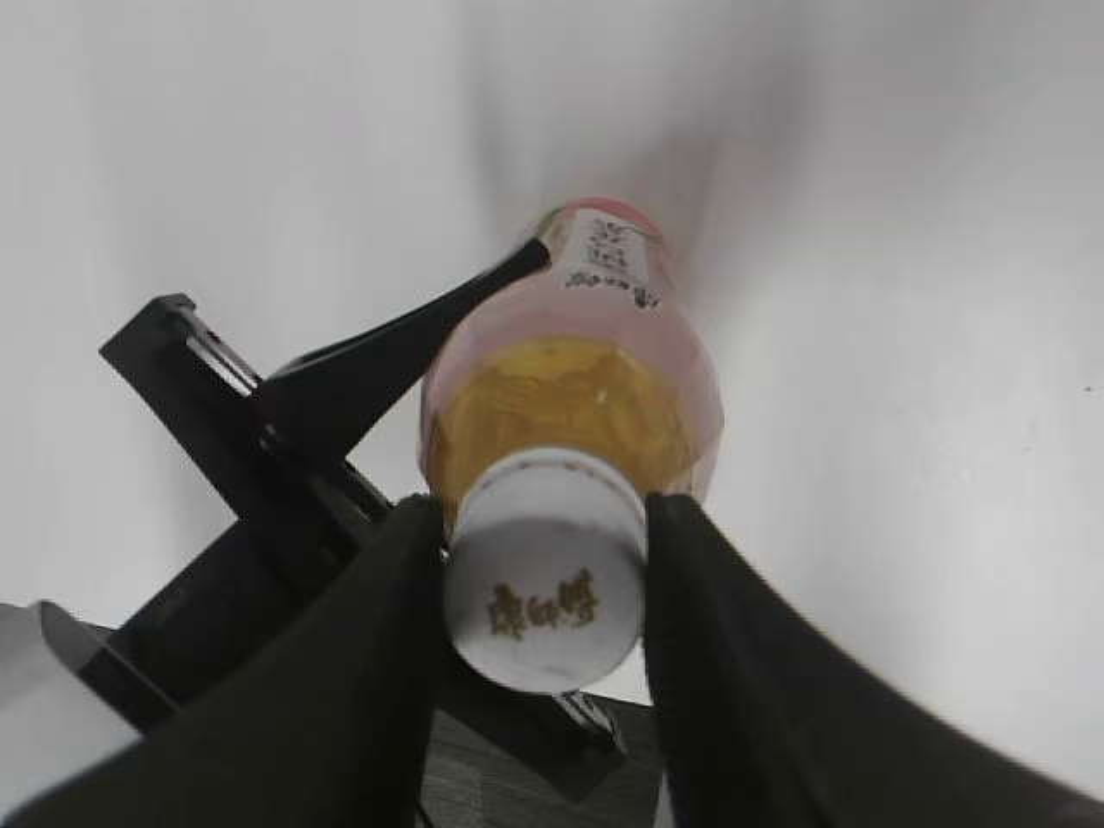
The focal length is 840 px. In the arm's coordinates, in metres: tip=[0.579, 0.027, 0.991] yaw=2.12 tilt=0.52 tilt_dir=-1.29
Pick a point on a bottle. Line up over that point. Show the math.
Bottle: pixel (570, 382)
Spot straight below the gripper: (548, 560)
Error right in the picture ≈ -0.006 m, after correcting for the viewing angle (in raw pixels, the point is right of the landing spot)
Error up in the picture ≈ 0.020 m
Picture right, in the arm's axes = (cos(yaw), sin(yaw)) = (cos(2.12), sin(2.12)) = (-0.522, 0.853)
Picture up, in the arm's axes = (-sin(yaw), cos(yaw)) = (-0.853, -0.522)
Move = error right × picture right + error up × picture up = -0.006 × (-0.522, 0.853) + 0.020 × (-0.853, -0.522) = (-0.014, -0.016) m
Target = tip + move = (0.579, 0.027) + (-0.014, -0.016) = (0.565, 0.011) m
Length of the move = √((-0.014)² + (-0.016)²) = 0.021 m
Lined up to begin with (within 0.02 m)? 0.021 ≥ 0.02, so no
